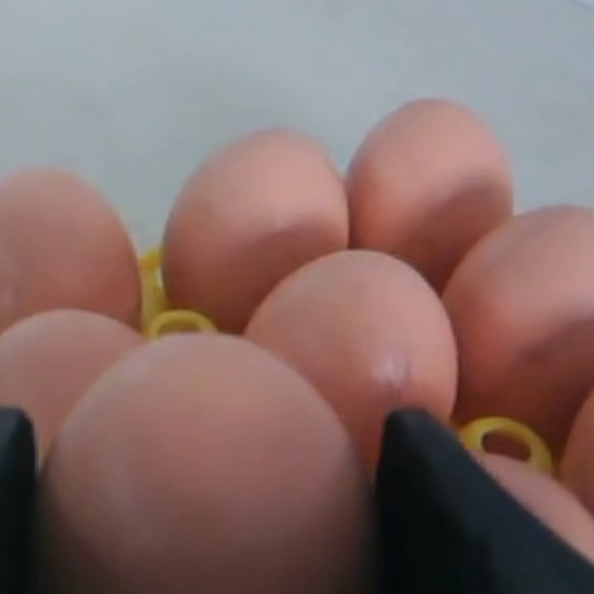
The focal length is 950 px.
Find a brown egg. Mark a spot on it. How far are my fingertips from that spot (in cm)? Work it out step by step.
Where the fingertips would meet: pixel (210, 476), depth ~ 12.0 cm
Brown egg: pixel (259, 211), depth ~ 20.4 cm
Ahead = object depth - fingertip depth = 20.4 - 12.0 = 8.4 cm
Right of the fingertips ~ 1.0 cm
Down from the fingertips ~ -3.5 cm
Straight-line distance = sqrt(ahead**2 + right**2 + down**2) = sqrt(8.4**2 + 1.0**2 + (-3.5)**2) = 9.2 cm
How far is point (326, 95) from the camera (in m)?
0.378
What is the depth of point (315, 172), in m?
0.211
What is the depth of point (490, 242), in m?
0.196
